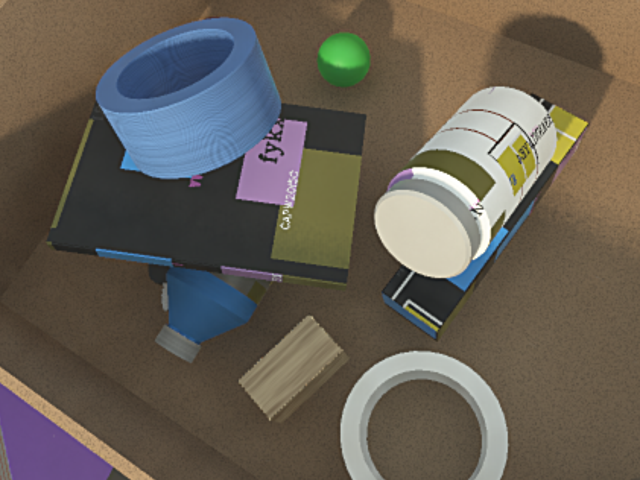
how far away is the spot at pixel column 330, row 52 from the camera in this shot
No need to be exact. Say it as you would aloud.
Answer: twenty inches
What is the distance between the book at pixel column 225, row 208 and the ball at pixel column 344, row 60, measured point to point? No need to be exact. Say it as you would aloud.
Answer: six inches
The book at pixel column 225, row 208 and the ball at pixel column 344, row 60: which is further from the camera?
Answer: the ball
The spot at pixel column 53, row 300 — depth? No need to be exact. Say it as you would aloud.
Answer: twenty inches
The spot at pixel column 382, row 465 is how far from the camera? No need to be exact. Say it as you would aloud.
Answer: seventeen inches
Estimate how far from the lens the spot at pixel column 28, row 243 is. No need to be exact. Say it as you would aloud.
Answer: twenty-one inches
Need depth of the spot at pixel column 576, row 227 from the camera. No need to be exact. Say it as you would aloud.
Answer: eighteen inches
